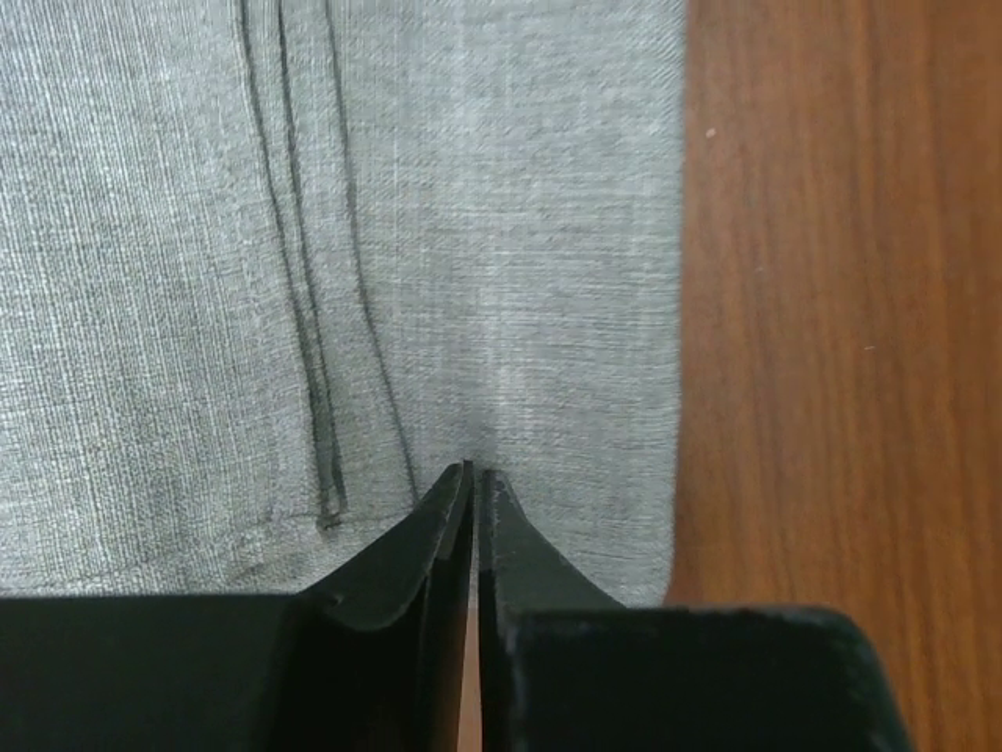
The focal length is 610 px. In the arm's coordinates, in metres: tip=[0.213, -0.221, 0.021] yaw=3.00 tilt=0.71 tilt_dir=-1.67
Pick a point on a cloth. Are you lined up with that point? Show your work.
Cloth: at (332, 251)
Spot straight below the gripper: (478, 478)
Offset right in the image: about -0.033 m
Offset up in the image: about 0.055 m
Image right, in the arm's axes = (cos(yaw), sin(yaw)) = (cos(3.00), sin(3.00)) = (-0.990, 0.141)
Image up, in the arm's axes = (-sin(yaw), cos(yaw)) = (-0.141, -0.990)
Move = offset right * image right + offset up * image up = -0.033 * (-0.990, 0.141) + 0.055 * (-0.141, -0.990) = (0.025, -0.059) m
Target = tip + move = (0.213, -0.221) + (0.025, -0.059) = (0.238, -0.280) m
Distance to move = sqrt(0.025^2 + (-0.059)^2) = 0.064 m
Lined up (within 0.02 m)? 0.064 >= 0.02, so no
